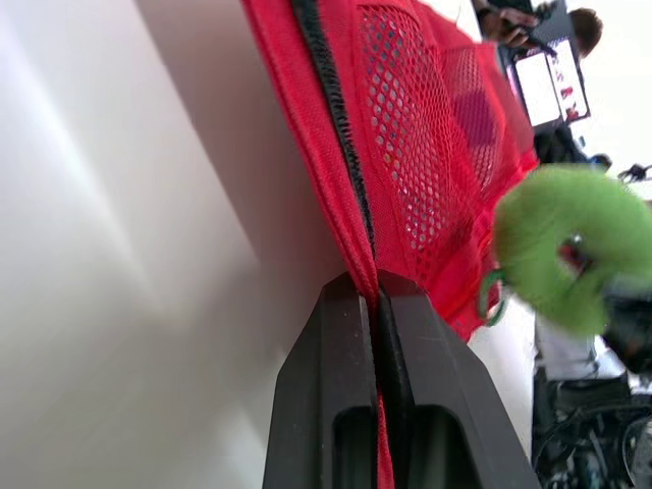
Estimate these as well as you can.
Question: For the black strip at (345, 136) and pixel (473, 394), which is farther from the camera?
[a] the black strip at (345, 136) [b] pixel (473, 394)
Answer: a

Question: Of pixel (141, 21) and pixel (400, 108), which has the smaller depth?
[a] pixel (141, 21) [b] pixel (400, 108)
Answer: a

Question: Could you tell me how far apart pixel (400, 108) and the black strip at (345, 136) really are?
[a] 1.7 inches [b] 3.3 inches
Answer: a

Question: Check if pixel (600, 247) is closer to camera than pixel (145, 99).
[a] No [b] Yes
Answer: a

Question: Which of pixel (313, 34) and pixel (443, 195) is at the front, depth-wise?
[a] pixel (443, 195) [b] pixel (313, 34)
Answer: b

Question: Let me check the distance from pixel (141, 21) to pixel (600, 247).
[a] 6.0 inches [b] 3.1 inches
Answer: a

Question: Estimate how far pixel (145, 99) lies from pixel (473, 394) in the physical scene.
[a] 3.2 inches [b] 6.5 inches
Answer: a

